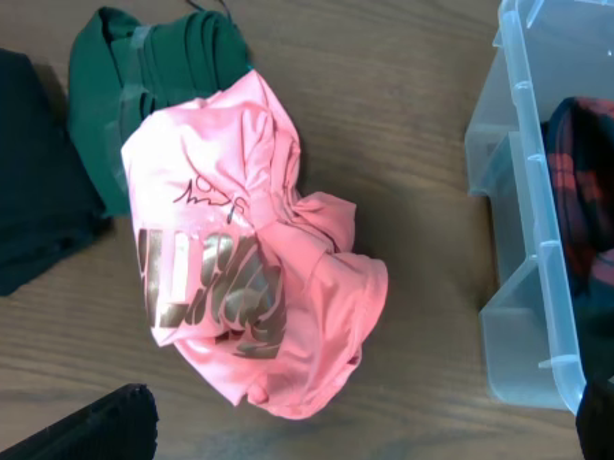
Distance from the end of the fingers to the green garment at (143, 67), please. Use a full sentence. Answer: Measured from the fingertips, the green garment at (143, 67) is 34.6cm away.
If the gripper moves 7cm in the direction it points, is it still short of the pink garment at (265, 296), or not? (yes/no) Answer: Yes
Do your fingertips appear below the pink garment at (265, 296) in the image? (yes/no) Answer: Yes.
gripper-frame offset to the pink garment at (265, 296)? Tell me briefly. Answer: The gripper should go 5.5cm left, 7.0cm down and 15.3cm forward.
